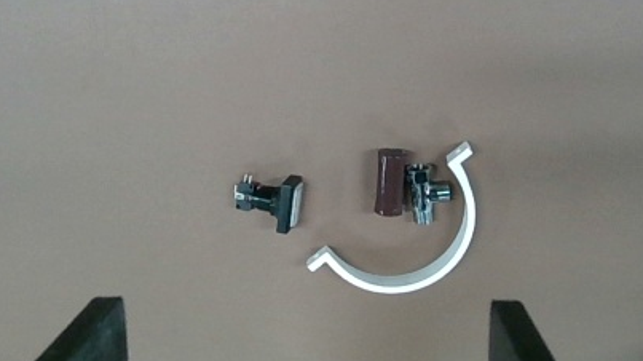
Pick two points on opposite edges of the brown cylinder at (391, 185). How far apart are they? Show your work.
Actual size ≈ 6.5 cm
Edge pixels: (389, 216), (394, 149)
Apparent size = √((394 − 389)² + (216 − 149)²) = 67 px
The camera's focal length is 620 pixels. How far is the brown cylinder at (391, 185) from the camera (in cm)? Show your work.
Depth = focal length × actual size ÷ apparent size = 620 × 6.5 ÷ 67 = 60.1 cm
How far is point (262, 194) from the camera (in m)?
0.603
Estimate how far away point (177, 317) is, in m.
0.650
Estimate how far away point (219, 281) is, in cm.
64.1
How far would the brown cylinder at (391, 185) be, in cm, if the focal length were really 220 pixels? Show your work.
Depth = focal length × actual size ÷ apparent size = 220 × 6.5 ÷ 67 = 21.3 cm
